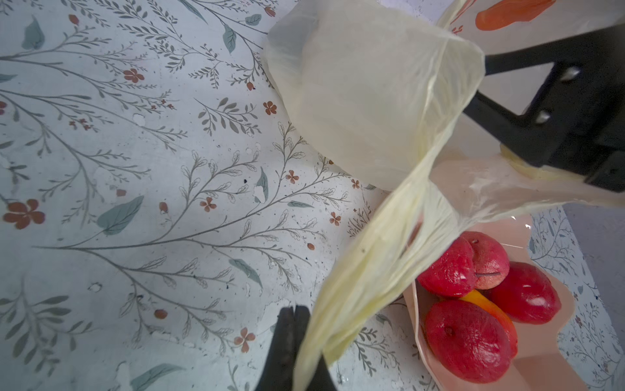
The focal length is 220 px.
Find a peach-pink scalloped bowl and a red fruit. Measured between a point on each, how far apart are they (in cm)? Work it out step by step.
Peach-pink scalloped bowl: at (541, 371), depth ~ 22.4 cm
Red fruit: at (467, 340), depth ~ 18.1 cm
Offset in the image plane ~ 12.4 cm
Depth offset = 22.4 - 18.1 = 4.3 cm
Total distance = sqrt(offset in the image plane**2 + depth offset**2) = sqrt(12.4**2 + 4.3**2) = 13.1 cm
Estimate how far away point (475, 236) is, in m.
0.245
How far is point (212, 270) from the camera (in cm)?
17.4
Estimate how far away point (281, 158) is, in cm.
23.1
